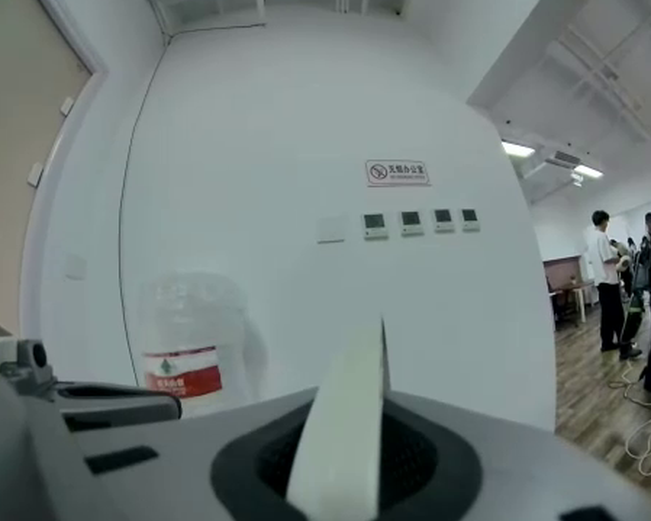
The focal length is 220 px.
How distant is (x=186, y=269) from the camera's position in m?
0.673

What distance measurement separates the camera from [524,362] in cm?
62.2

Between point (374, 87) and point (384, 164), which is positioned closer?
point (384, 164)

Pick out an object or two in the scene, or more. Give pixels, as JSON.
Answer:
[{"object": "mesh hollow", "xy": [416, 468]}]

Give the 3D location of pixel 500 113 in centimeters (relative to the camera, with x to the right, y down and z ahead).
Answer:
(240.8, -215.8, 223.5)

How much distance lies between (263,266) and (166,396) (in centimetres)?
56.8

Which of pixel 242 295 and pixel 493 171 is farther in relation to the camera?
pixel 493 171

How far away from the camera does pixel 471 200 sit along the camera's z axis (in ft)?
2.507

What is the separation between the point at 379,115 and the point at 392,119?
5.9cm

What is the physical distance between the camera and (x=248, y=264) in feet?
2.238

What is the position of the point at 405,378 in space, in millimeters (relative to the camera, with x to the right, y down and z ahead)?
(251, 377, 612)

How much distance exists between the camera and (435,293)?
0.678m

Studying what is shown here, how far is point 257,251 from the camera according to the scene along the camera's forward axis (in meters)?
0.692

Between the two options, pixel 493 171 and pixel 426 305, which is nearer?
pixel 426 305

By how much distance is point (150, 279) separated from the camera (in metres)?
0.661

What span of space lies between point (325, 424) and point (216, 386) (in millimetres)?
472

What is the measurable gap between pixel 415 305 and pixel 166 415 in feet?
2.257

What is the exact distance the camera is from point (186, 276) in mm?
445
